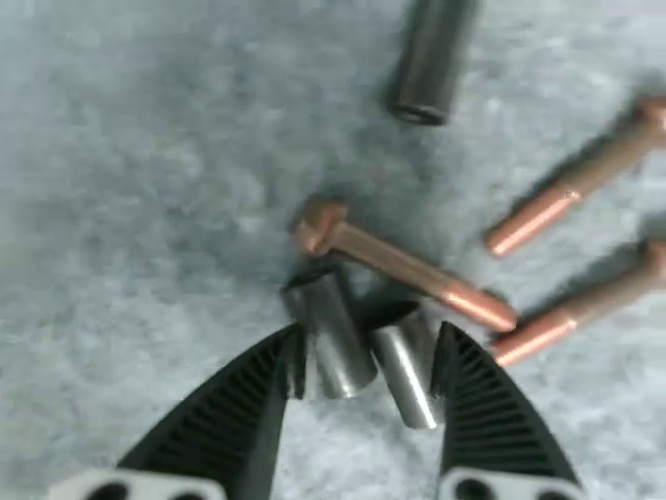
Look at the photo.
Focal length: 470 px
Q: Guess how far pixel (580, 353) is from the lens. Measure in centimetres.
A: About 15.3 centimetres
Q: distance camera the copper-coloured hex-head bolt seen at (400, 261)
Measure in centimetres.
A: About 13.2 centimetres
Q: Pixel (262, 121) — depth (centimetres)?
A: About 13.1 centimetres
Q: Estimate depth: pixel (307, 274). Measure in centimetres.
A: About 13.3 centimetres
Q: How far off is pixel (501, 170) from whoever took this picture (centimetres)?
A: About 14.4 centimetres
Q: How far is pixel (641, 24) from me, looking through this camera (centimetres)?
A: About 14.9 centimetres
